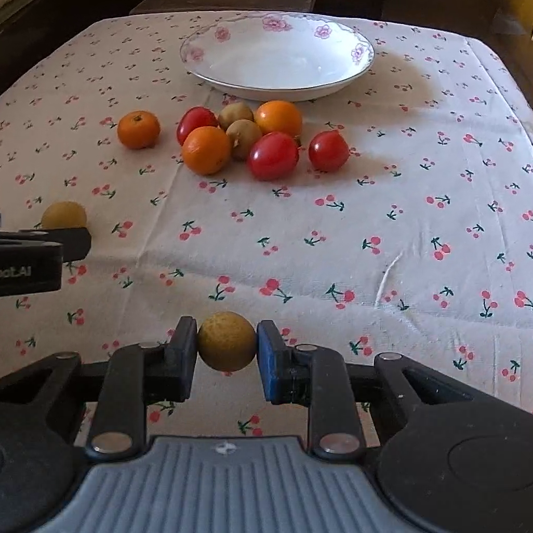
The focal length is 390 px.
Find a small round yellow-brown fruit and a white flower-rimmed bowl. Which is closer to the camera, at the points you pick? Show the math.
Small round yellow-brown fruit: pixel (227, 342), depth ~ 12.5 cm
White flower-rimmed bowl: pixel (361, 71), depth ~ 28.8 cm
Comparison: 12.5 < 28.8
Closer: small round yellow-brown fruit
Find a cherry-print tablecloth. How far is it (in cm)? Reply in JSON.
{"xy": [402, 210], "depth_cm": 24.1}
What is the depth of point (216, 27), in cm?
38.0
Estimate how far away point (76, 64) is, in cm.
41.5
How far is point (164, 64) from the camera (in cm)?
39.4
